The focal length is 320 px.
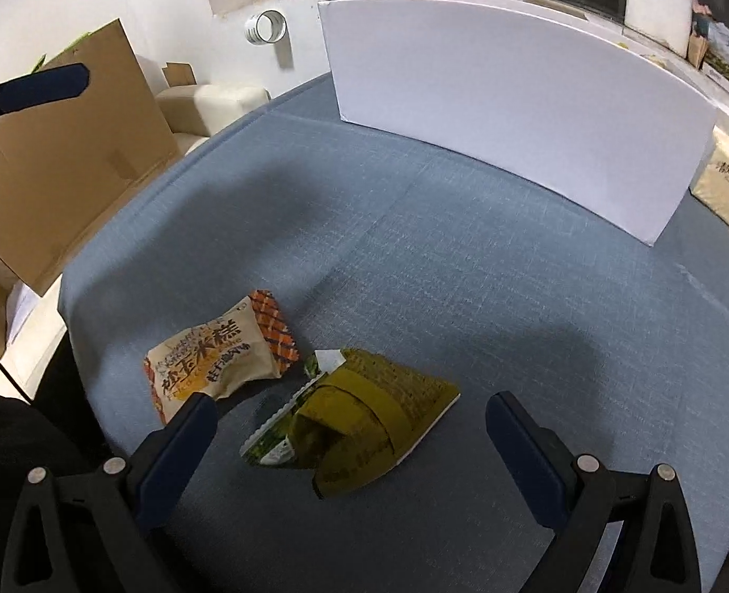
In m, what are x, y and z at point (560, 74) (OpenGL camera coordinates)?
(0.113, 0.126, -0.126)

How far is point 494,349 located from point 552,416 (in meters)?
0.042

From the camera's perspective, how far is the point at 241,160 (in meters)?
0.249

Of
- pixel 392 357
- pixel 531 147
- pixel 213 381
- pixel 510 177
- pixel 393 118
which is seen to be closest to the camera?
pixel 213 381

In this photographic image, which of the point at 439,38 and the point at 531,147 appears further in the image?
the point at 531,147

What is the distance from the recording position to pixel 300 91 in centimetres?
32.8

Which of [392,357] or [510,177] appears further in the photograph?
[510,177]

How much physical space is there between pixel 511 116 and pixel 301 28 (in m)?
0.577

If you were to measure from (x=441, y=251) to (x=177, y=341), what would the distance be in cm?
14.4

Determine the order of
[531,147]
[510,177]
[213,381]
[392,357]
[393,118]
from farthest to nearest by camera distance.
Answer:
[393,118] → [510,177] → [531,147] → [392,357] → [213,381]

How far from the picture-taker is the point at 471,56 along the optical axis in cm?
15.2

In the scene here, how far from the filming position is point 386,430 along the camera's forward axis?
96 millimetres

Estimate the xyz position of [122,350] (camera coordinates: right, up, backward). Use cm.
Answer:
(-14.8, -3.2, -15.6)

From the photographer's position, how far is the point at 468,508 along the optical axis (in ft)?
0.336

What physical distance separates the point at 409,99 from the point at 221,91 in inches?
30.72

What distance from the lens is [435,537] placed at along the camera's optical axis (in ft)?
0.320

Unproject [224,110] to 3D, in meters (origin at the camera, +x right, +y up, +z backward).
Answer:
(-0.369, 0.502, -0.709)

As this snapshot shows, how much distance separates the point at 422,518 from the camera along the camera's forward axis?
4.05 inches

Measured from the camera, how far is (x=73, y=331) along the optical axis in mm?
169

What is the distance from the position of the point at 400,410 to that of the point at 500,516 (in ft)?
0.216

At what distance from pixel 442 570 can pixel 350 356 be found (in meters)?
0.095

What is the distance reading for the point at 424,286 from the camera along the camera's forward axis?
16.1 centimetres

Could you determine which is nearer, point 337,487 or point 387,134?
point 337,487
